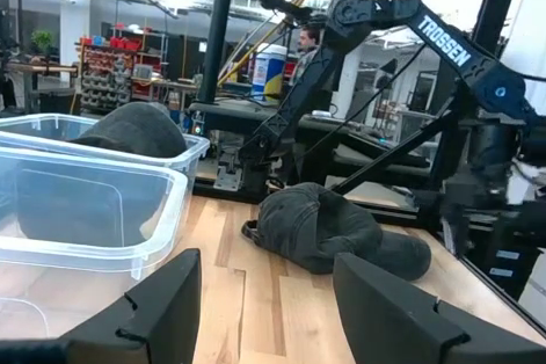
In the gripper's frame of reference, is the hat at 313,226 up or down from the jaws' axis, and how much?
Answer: It's 5.9 in down in the gripper's frame.
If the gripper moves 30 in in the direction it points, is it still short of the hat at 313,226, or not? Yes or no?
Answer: No.
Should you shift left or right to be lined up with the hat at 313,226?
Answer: From what I can see, right.
